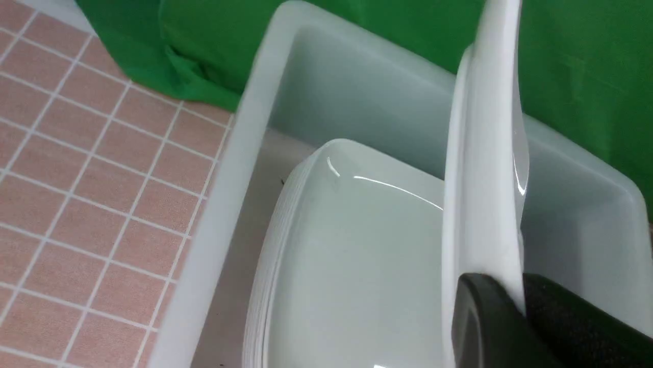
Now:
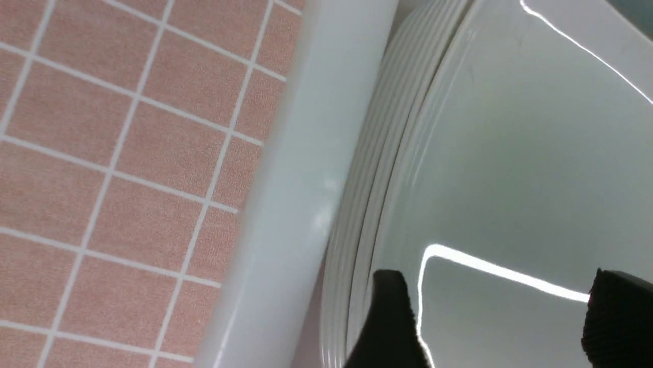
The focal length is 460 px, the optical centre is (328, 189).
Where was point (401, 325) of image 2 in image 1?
on the gripper
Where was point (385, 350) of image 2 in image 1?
on the gripper
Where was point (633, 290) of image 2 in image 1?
on the gripper
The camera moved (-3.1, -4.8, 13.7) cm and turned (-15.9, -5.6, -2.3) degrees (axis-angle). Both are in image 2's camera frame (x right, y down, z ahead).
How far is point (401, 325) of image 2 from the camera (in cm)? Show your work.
In image 1: it moves with the camera, so can't triangulate
Depth by eye: about 9.0 cm
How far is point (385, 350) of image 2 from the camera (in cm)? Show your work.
In image 1: it moves with the camera, so can't triangulate
Depth by eye: about 8.3 cm
